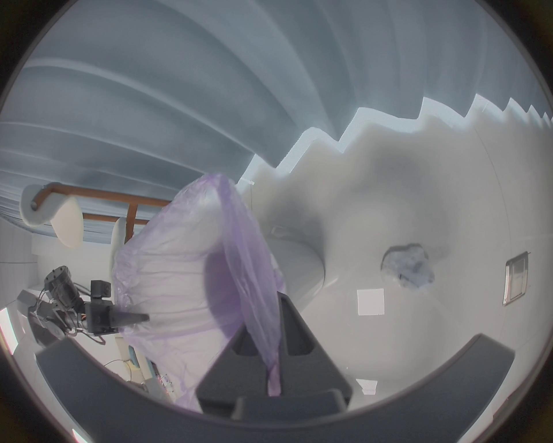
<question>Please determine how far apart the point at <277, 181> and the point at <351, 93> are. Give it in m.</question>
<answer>roughly 0.349 metres</answer>
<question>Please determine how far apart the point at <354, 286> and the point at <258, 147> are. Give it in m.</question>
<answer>roughly 0.447 metres</answer>
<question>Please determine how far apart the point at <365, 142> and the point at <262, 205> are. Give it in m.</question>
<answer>roughly 0.394 metres</answer>
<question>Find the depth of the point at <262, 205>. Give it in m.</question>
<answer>roughly 0.544 metres</answer>
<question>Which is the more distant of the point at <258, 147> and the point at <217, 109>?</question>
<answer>the point at <258, 147></answer>
